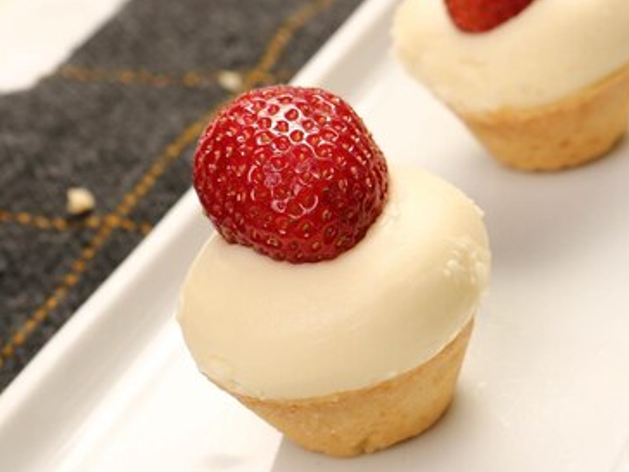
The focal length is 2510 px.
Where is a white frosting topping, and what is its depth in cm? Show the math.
Location: (341, 298)
Opposite edges: (192, 353), (486, 246)
Size in pixels = sqrt((486 - 192)^2 + (353 - 246)^2) = 313 px
True size: about 4.8 cm
Depth = focal length * true size / size in pixels = 2510 * 4.8 / 313 = 38.5 cm
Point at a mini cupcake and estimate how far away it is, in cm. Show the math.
Location: (327, 274)
Opposite edges: (258, 90), (393, 443)
Size in pixels = sqrt((393 - 258)^2 + (443 - 90)^2) = 378 px
True size: about 5.8 cm
Depth = focal length * true size / size in pixels = 2510 * 5.8 / 378 = 38.5 cm
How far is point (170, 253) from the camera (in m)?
0.430
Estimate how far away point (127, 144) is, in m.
0.490
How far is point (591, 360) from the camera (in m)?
0.396
